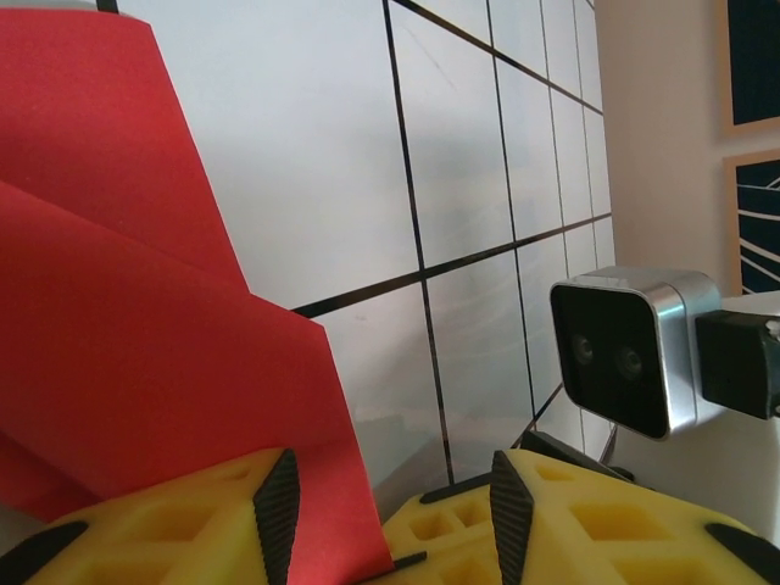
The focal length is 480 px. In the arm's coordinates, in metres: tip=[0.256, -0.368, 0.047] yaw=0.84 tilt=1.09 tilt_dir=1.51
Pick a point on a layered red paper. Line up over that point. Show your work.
Layered red paper: pixel (148, 372)
Going straight down, the gripper lands at: (341, 462)
Error right in the picture ≈ -0.037 m
Error up in the picture ≈ 0.019 m
Picture right, in the arm's axes = (cos(yaw), sin(yaw)) = (cos(0.84), sin(0.84)) = (0.667, 0.745)
Picture up, in the arm's axes = (-sin(yaw), cos(yaw)) = (-0.745, 0.667)
Move = error right · picture right + error up · picture up = -0.037 · (0.667, 0.745) + 0.019 · (-0.745, 0.667) = (-0.039, -0.015) m
New position = tip + move = (0.256, -0.368) + (-0.039, -0.015) = (0.217, -0.383) m
Distance to move = √((-0.039)² + (-0.015)²) = 0.042 m
Already lined up (within 0.02 m)? 0.042 ≥ 0.02, so no
